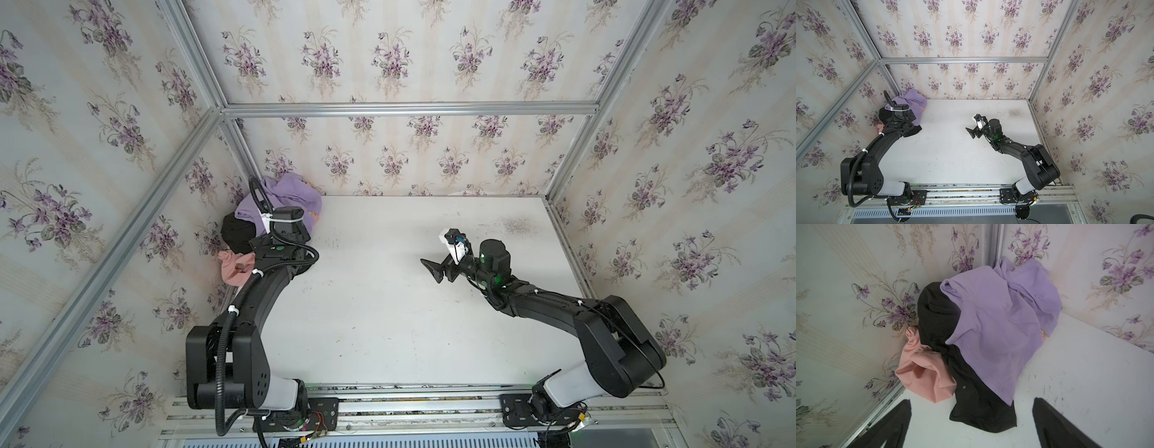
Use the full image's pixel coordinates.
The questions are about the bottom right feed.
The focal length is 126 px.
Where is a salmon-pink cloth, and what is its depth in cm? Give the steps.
Pixel: (921, 375)
Edges: (903, 348), (948, 398)
Size in pixels = sqrt((948 - 903)^2 + (398 - 348)^2) = 67 px
Physical size ≈ 15.5 cm
Distance = focal length * physical size / size in pixels = 126 * 15.5 / 67 = 29.1 cm
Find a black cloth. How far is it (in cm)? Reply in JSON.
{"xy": [970, 398], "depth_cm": 23.1}
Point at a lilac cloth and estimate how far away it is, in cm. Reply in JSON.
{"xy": [989, 321], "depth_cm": 26.9}
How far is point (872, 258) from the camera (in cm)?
19.3
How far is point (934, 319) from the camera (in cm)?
24.1
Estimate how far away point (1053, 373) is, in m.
0.296
